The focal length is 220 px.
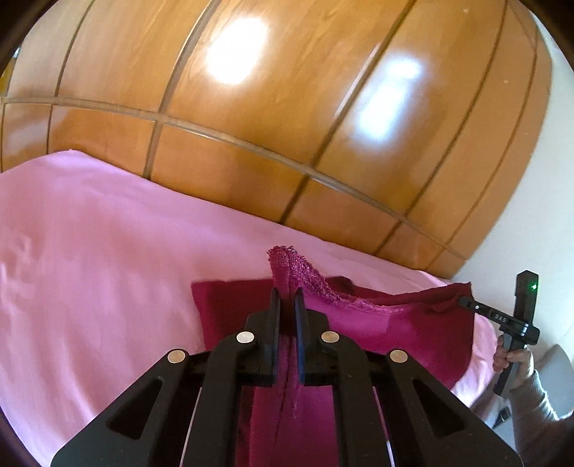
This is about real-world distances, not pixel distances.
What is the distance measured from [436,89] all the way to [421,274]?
717mm

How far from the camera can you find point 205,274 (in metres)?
0.317

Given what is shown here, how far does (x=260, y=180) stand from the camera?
53.2 centimetres

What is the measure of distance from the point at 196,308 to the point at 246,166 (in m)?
0.361

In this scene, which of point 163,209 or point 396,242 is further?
point 396,242

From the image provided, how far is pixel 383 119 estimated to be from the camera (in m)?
0.467

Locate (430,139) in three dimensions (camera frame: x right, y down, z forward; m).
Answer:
(0.427, -0.295, 0.510)

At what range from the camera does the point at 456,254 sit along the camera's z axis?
903 mm

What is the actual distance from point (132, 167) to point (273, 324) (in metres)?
0.571

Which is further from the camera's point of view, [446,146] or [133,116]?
[446,146]

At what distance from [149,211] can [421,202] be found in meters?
0.780

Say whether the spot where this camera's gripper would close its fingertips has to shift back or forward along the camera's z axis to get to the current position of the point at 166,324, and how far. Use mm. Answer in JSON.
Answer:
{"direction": "forward", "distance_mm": 88}

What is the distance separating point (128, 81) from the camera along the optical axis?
30.2cm

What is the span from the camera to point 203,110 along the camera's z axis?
1.333 ft

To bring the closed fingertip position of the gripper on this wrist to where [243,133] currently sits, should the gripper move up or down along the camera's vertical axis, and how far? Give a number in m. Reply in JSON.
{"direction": "up", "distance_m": 0.272}

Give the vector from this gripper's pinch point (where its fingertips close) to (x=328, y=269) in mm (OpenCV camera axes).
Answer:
(94, 36, 368)

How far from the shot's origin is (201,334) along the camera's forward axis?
0.762 ft

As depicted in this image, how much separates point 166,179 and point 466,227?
3.895ft

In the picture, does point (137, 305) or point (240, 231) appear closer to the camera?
point (137, 305)

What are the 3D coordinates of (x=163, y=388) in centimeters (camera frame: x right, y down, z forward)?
(-3.9, 4.7, 4.9)

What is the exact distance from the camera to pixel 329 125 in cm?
47.0

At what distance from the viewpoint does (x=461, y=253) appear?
91.3 centimetres

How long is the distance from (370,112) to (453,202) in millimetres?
520

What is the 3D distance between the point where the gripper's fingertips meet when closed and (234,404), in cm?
8.3

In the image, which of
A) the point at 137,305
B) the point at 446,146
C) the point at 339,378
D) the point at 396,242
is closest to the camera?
the point at 339,378

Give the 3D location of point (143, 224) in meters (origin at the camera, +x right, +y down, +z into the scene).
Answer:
(-0.251, -0.025, 0.329)

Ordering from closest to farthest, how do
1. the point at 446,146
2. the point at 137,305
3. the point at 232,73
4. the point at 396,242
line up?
1. the point at 137,305
2. the point at 232,73
3. the point at 446,146
4. the point at 396,242
